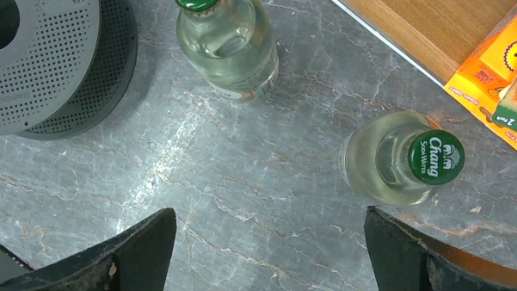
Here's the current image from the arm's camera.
A person facing the same way as the camera: which side of the green-capped bottle @ [226, 40] is the dark perforated spool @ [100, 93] on for them, right or left? left
Reading the camera's view from left to right, is the gripper reached before the dark perforated spool? no
Cutting the print down the middle and keeping only the right piece, would you still have most of the perforated flange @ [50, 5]? no
If y counts upward from the bottom of the image, does min(y of the perforated flange, y of the dark perforated spool) equal the y of the perforated flange? no
Suppose the picture is mirrored top-to-bottom. Is the green-capped bottle @ [226, 40] then to the right or left of the perforated flange? right
